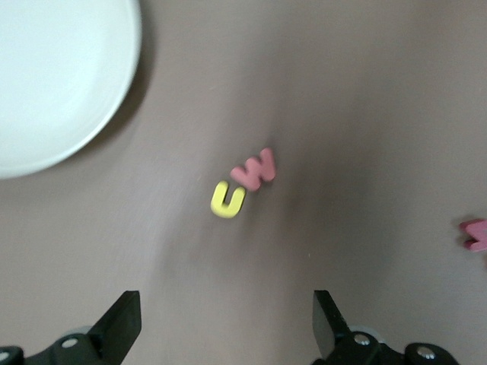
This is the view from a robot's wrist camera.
Distance of the white plate @ (70,51) from the gripper fingertips? Reply in plain English. About 0.214 metres straight-line.
What lateral offset separates the yellow arch letter @ (225,211) from the gripper's fingertips? Reply in plain English. Roughly 0.006 metres to the left for the yellow arch letter @ (225,211).
Determine if the end effector, advanced 0.05 metres along its pointing direction, would still be short of the yellow arch letter @ (225,211). Return a boolean. True
